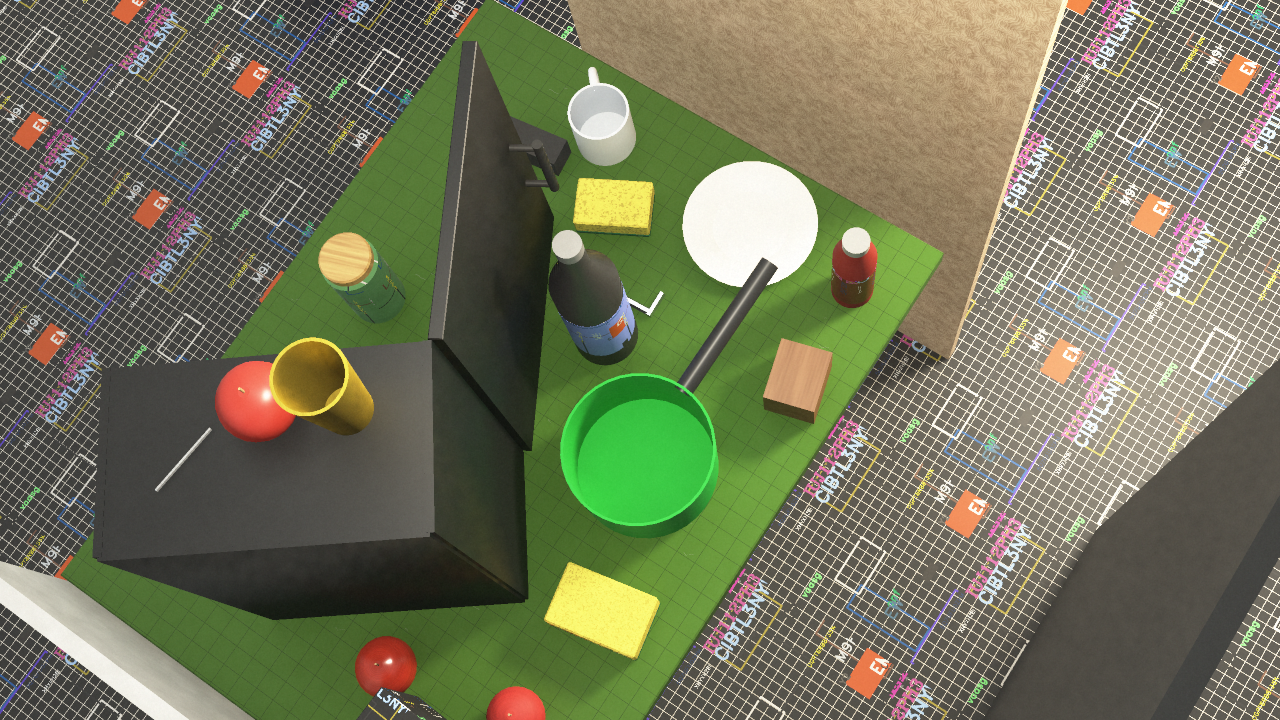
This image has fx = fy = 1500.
**Depth estimate for the jar @ (x=361, y=277), please. In cm, please. Tell me briefly.**
Somewhere near 167 centimetres.

**The jar @ (x=361, y=277) is how far from the pot @ (x=651, y=438)? In cm, please. Tell me briefly.**
Looks like 37 centimetres.

**What's the camera's distance to the bottle @ (x=591, y=301)? In cm, please. Answer in a sentence.**
I'd estimate 156 centimetres.

**If you stretched a string from the bottle @ (x=591, y=301) straight to the block @ (x=797, y=381), how long would it be? In cm, please. Tell me briefly.**
Best guess: 26 centimetres.

